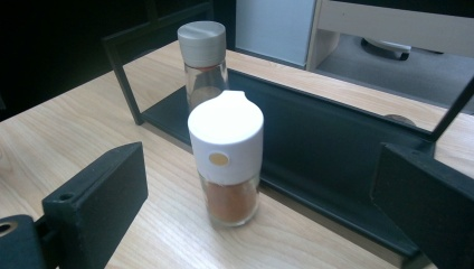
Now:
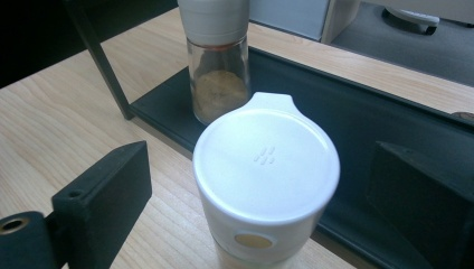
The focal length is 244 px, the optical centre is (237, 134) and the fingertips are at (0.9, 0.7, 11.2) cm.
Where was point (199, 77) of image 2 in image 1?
[193, 91]
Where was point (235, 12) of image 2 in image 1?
[216, 45]
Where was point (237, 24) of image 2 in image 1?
[218, 52]
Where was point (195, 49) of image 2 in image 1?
[189, 70]
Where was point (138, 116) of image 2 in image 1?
[147, 121]
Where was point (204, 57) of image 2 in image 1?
[196, 76]
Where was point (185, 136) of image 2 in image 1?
[183, 133]
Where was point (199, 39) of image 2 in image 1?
[192, 63]
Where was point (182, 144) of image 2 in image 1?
[181, 139]
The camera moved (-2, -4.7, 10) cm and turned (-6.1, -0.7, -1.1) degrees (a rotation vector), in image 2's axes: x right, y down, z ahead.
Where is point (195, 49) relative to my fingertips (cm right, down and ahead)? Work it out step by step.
Same point in image 1: (189, 70)
Lens distortion: small
With the camera's turn undone = (189, 70) rotated by (6.1, 0.7, 1.1) degrees = (192, 41)
Disparity in y = 41 - 49 = -8 px, too small to triangulate
Depth by eye ≈ 23.2 cm
Right of the camera = (x - centre x) · depth / focal length = (195 - 237) · 23.2 / 244 = -4.0 cm
Down from the camera = (y - centre y) · depth / focal length = (49 - 134) · 23.2 / 244 = -8.1 cm
From the fingertips = (right, down, depth) - fingertips = (-4.0, -8.1, 23.2) - (0.9, 0.7, 11.2) = (-4.9, -8.8, 12.0) cm
Is that point where the fingertips would close? no
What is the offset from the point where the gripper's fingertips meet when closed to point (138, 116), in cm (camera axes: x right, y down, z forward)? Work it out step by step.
Same point in image 1: (147, 121)
Lens distortion: small
With the camera's turn undone = (147, 121) rotated by (6.1, 0.7, 1.1) degrees = (150, 93)
Disparity in y = 93 - 116 = -23 px
Pixels from centre = 93 - 134 = -41 px
Depth = (focal length · move down - pixels from centre · move ahead) / disparity = (244 · (-4.7) - (-41) · 10) / (-23) = (-1146.8 - (-410)) / (-23) = -736.8 / (-23) = 32.0 cm
Right of the camera = (x - centre x) · depth / focal length = (138 - 237) · 32.0 / 244 = -13.0 cm
Down from the camera = (y - centre y) · depth / focal length = (116 - 134) · 32.0 / 244 = -2.4 cm
From the fingertips = (right, down, depth) - fingertips = (-13.0, -2.4, 32.0) - (0.9, 0.7, 11.2) = (-13.9, -3.1, 20.8) cm
Is that point where the fingertips would close? no
